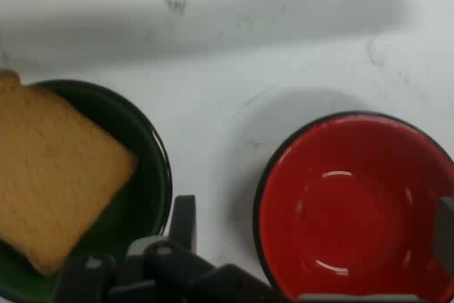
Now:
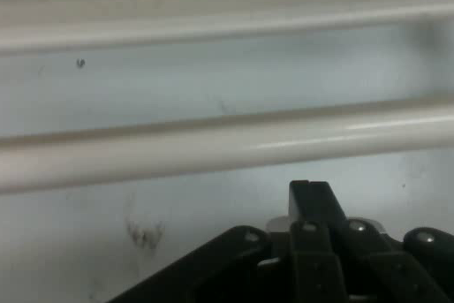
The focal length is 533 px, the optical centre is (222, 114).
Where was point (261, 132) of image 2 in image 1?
out of view
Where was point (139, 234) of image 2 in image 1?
[172, 2]
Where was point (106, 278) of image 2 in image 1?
[154, 28]
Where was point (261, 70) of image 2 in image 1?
out of view
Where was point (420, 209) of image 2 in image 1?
out of view
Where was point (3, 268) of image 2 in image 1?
[90, 21]
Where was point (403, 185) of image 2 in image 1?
out of view
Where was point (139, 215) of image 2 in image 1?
out of view
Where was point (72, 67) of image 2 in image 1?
out of view
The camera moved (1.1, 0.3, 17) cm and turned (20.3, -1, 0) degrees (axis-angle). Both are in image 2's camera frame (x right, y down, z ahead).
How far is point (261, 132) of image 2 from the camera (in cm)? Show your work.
Same point in image 1: out of view, so can't triangulate
Estimated depth ~ 19.0 cm
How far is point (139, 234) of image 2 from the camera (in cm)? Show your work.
Same point in image 1: (172, 2)
Lens distortion: small
Without the rotation = (172, 2) rotated by (-20.3, 1, 0) degrees = (182, 193)
Shift in x = 182 - 139 = 43 px
Pixels from centre = 182 - 222 = -40 px
Depth = (focal length * move right - pixels from centre * move ahead) / shift = (533 * 1.1 - (-40) * 17) / 43 = (586.3 - (-680)) / 43 = 1266.3 / 43 = 29.4 cm
